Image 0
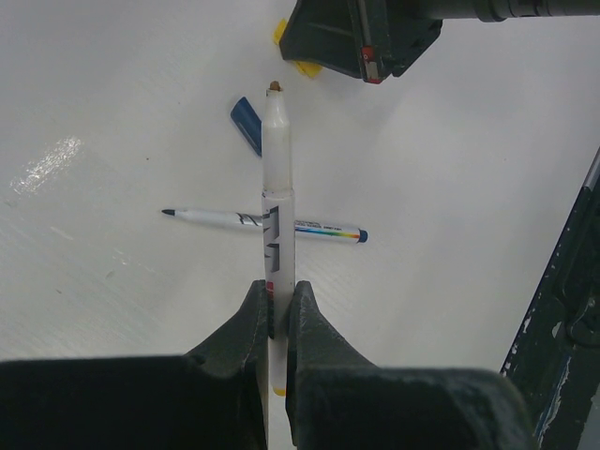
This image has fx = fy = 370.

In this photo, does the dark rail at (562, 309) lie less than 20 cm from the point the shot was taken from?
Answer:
nope
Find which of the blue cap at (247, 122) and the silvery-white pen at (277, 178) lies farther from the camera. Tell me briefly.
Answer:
Probably the blue cap.
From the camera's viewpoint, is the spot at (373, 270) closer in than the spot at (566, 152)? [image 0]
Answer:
yep
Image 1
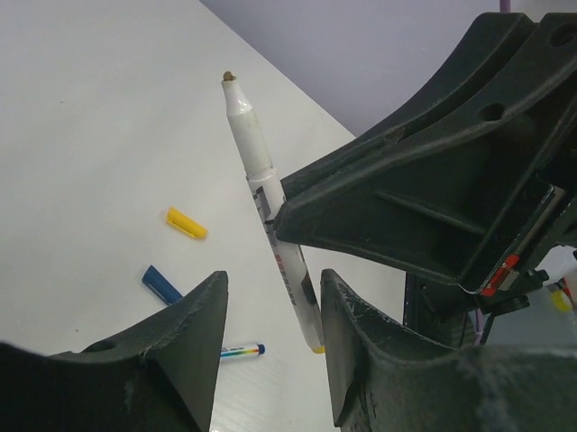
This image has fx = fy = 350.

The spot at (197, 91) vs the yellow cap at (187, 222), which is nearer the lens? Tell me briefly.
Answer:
The yellow cap at (187, 222), I think.
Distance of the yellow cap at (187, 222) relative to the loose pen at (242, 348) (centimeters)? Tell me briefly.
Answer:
Around 12.5 cm.
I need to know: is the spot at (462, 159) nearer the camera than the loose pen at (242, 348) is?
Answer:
yep
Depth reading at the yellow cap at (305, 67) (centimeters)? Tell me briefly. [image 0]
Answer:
Looks like 25.3 cm.
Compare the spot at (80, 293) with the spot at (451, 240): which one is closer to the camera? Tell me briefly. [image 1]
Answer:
Going with the spot at (451, 240).
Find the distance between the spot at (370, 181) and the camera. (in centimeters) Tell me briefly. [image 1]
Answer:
Close to 11.8 cm.
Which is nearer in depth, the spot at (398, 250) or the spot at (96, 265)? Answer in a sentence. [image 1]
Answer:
It looks like the spot at (398, 250) is nearer.
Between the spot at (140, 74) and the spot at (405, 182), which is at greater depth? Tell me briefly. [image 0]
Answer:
Farther: the spot at (405, 182)
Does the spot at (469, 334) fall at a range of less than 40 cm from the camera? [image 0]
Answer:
yep
